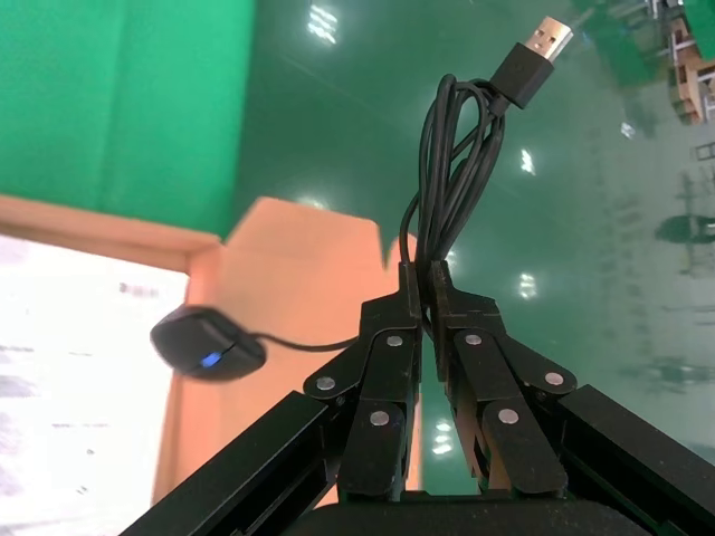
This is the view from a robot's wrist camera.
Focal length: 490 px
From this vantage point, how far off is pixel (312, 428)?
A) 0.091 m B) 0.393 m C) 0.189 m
A)
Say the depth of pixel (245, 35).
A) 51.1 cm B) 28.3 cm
A)
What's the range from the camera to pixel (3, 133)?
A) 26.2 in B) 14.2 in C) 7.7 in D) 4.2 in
B)
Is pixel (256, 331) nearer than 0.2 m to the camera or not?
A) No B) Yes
A)
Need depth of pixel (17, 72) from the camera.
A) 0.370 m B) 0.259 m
A)
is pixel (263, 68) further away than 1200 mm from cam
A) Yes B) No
B)
